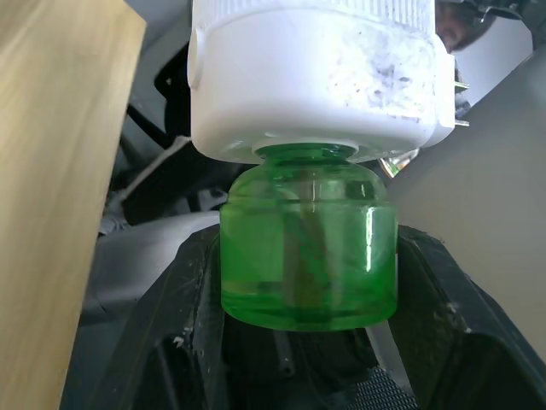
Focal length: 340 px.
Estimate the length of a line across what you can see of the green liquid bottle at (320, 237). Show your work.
True size ≈ 4.0 cm
Endpoints: (220, 237), (397, 237)
Apparent size = 397 − 220 = 177 px
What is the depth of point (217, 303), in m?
0.077
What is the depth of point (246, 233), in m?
0.073
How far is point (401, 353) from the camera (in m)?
0.077
